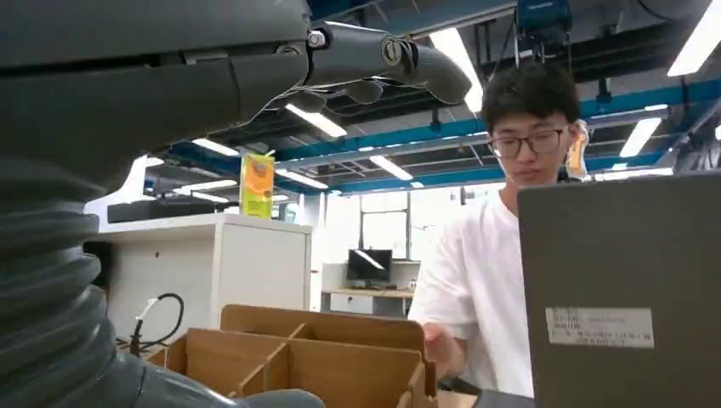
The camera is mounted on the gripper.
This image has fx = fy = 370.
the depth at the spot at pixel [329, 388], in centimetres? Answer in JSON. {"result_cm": 26}
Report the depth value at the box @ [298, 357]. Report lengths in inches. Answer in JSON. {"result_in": 10}
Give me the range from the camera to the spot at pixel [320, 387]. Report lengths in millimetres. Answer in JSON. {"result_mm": 258}
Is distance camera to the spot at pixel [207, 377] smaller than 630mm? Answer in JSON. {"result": true}
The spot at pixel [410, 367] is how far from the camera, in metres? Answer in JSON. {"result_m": 0.24}
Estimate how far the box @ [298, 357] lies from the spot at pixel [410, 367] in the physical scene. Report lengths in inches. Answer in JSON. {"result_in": 3}
